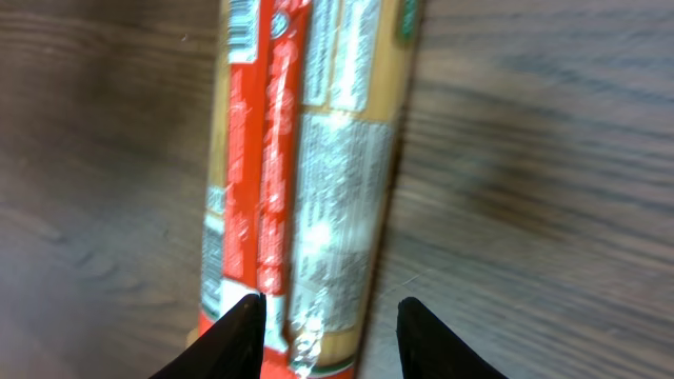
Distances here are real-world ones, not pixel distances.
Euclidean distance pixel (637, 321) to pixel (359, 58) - 5 inches
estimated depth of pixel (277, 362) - 5 inches
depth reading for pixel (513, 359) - 5 inches
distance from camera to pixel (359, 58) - 4 inches
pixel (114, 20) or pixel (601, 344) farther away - Pixel (114, 20)
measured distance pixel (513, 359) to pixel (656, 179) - 3 inches
